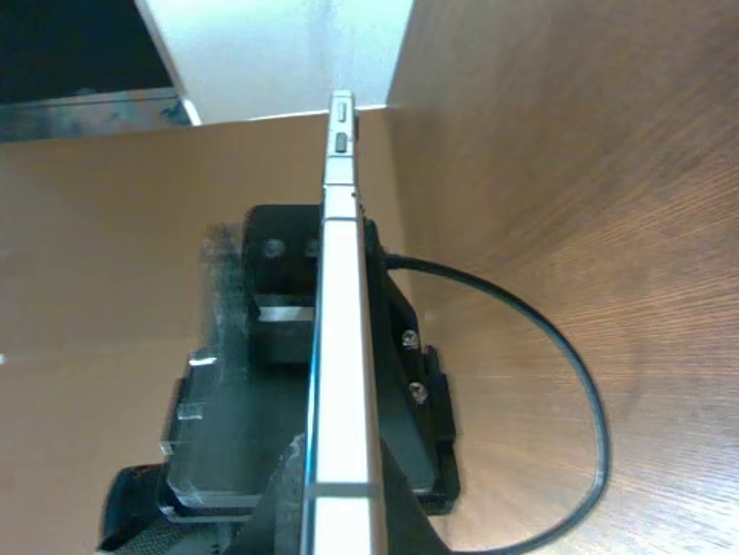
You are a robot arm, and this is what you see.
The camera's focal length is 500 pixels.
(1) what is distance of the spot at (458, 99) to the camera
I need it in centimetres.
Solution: 56.9 centimetres
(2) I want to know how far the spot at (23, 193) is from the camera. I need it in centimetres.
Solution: 89.6 centimetres
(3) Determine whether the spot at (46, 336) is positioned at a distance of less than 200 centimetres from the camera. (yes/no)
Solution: yes
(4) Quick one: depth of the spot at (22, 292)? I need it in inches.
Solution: 33.9 inches
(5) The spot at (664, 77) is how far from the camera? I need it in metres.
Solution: 0.262 metres
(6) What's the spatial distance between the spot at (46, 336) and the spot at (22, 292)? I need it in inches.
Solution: 3.7 inches
